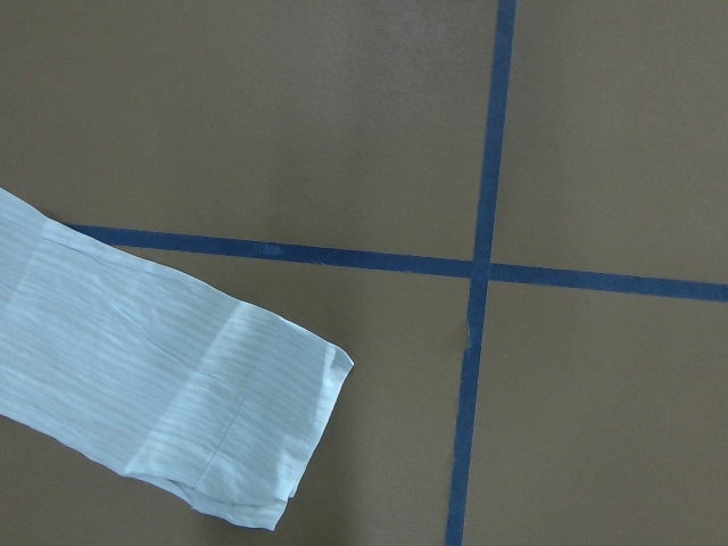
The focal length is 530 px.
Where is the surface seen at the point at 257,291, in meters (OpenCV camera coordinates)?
(-0.063, 0.012, 0.309)

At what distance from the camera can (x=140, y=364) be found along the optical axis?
0.31 metres

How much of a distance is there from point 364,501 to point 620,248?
0.679ft

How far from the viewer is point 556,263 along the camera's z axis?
300mm

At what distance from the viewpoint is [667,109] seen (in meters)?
0.30

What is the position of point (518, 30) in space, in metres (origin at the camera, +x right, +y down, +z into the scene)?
(0.087, -0.138, 0.301)

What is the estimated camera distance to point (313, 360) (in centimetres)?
30.2

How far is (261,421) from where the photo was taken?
11.99 inches

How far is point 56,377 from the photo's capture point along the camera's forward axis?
12.27 inches

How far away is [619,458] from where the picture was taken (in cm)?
29.9

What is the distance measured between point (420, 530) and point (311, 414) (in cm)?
9.3

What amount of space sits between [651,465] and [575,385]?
0.06 m

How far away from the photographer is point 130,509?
313 mm

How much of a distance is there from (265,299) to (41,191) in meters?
0.15

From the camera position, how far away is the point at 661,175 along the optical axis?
0.30 m

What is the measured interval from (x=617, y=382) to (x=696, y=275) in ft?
0.25

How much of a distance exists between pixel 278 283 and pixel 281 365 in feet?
0.16

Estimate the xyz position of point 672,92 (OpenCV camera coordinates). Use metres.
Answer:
(0.174, -0.101, 0.298)
